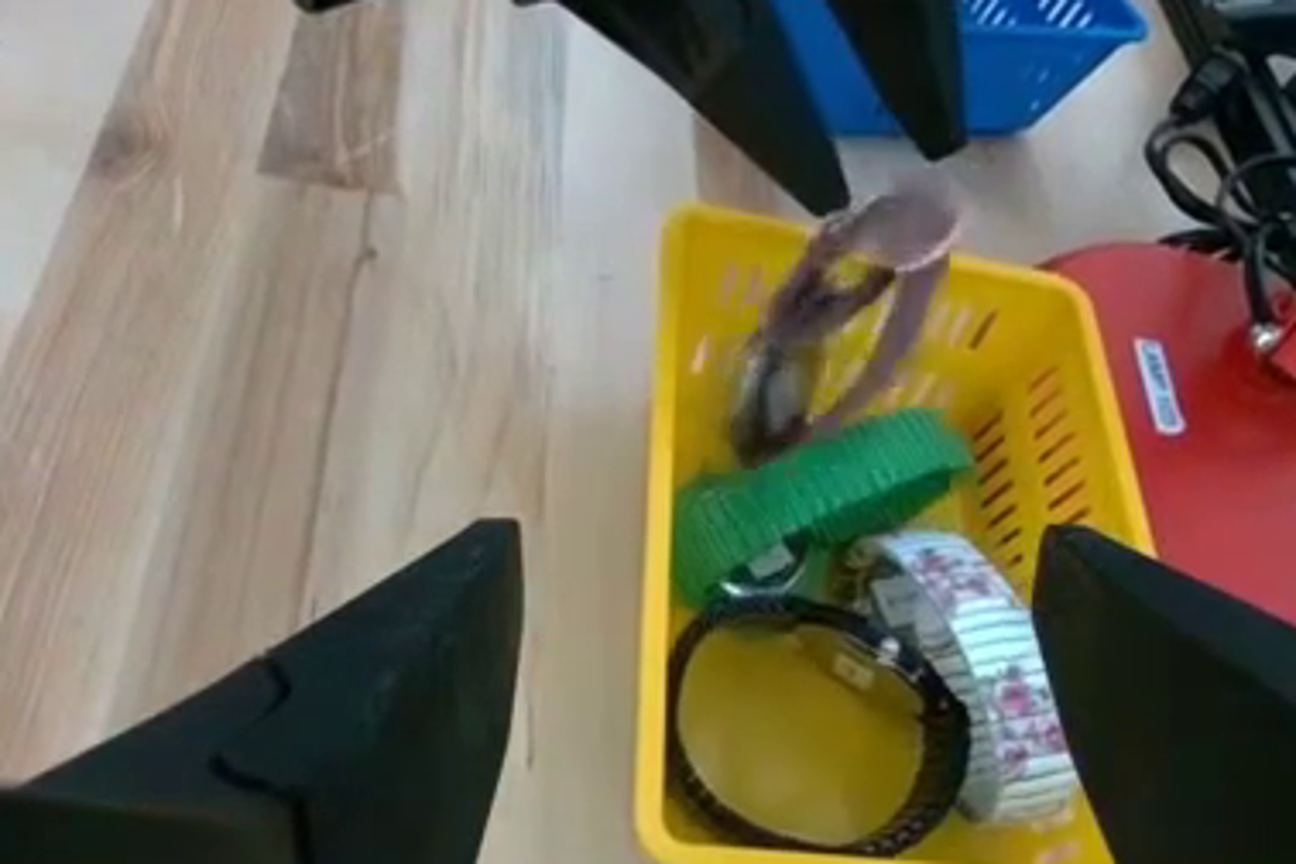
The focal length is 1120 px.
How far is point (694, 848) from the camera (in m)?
0.183
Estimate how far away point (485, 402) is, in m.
0.293
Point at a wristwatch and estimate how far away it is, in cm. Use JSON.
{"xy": [972, 656], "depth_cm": 23.7}
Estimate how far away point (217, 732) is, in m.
0.065
